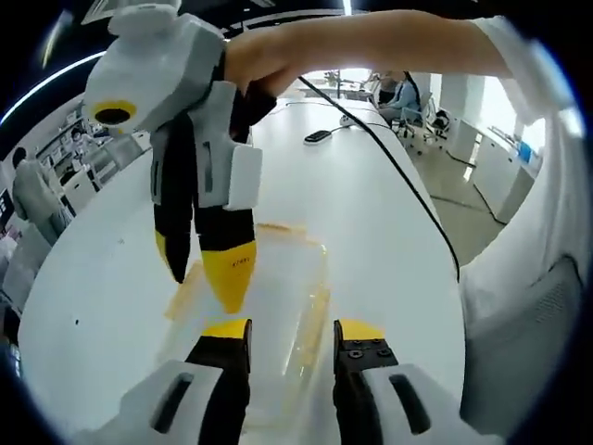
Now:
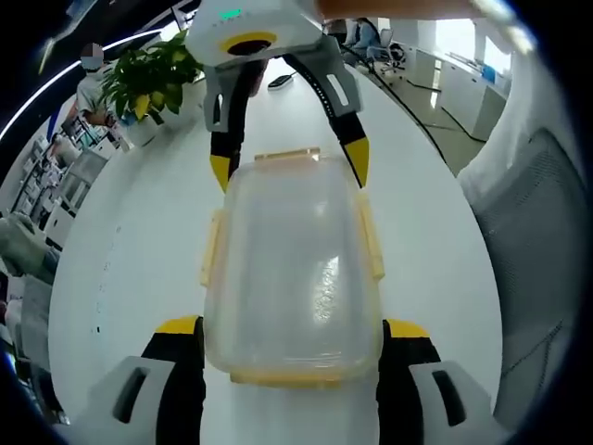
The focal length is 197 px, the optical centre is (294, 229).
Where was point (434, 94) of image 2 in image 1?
[468, 169]
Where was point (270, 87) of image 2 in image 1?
[306, 141]
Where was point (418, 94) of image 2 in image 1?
[453, 167]
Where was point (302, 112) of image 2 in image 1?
[326, 183]
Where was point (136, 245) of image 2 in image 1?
[130, 266]
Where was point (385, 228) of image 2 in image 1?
hidden
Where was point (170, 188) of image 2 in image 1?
hidden
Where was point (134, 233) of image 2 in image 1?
[132, 253]
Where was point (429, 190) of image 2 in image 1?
[426, 312]
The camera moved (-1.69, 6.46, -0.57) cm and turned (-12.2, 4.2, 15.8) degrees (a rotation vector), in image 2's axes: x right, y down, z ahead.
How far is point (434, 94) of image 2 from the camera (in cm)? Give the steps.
Same point in image 1: (468, 169)
Lens distortion: too large to triangulate
Estimated depth ≈ 203.5 cm
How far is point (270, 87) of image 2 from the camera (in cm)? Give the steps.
Same point in image 1: (306, 141)
Lens distortion: too large to triangulate
Estimated depth ≈ 47.7 cm
